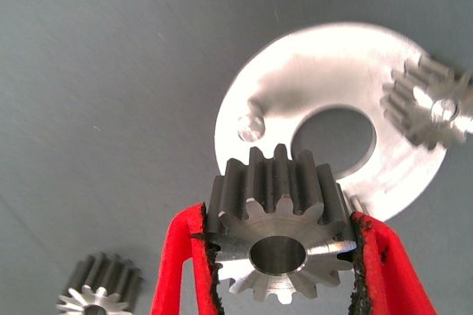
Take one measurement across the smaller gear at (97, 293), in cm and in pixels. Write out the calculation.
Actual span ≈ 4.8 cm
Edge pixels: (66, 286), (134, 302)
Span in pixels = sqrt((134 - 66)^2 + (302 - 286)^2) = 70 px
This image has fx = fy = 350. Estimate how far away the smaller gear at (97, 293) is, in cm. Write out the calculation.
Distance = focal length * actual span / span in pixels = 350 * 4.8 / 70 = 24.0 cm
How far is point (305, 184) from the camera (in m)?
0.091
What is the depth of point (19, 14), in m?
0.182
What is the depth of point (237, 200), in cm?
9.1
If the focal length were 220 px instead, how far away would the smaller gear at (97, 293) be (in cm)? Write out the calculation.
Distance = focal length * actual span / span in pixels = 220 * 4.8 / 70 = 15.1 cm
